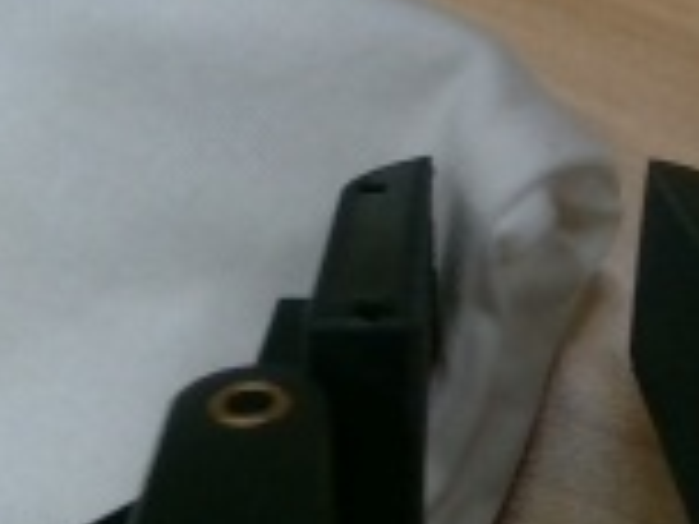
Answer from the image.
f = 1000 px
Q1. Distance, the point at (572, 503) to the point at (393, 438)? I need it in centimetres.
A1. ~4.8 centimetres

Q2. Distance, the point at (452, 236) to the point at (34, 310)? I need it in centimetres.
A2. ~4.8 centimetres

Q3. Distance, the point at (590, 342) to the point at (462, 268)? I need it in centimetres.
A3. ~2.5 centimetres

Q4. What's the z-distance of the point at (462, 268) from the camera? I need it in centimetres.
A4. That's 9.6 centimetres.

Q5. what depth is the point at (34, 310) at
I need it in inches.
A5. The depth is 4.5 inches.

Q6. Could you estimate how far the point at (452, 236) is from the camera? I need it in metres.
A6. Approximately 0.098 metres.

